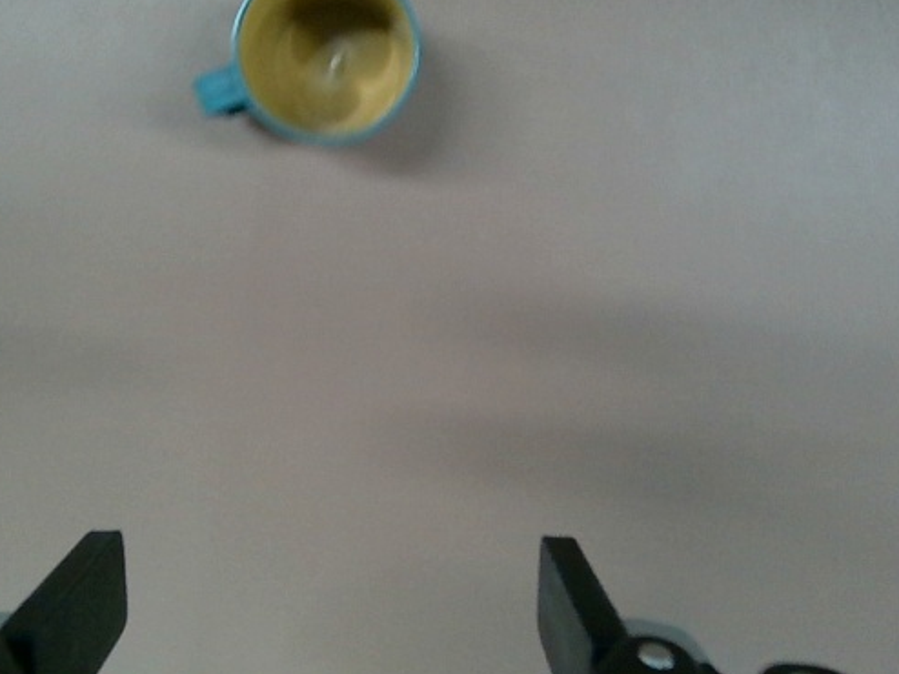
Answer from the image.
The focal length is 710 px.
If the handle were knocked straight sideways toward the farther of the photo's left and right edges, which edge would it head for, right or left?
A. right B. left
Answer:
A
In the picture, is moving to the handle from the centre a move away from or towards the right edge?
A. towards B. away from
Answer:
B
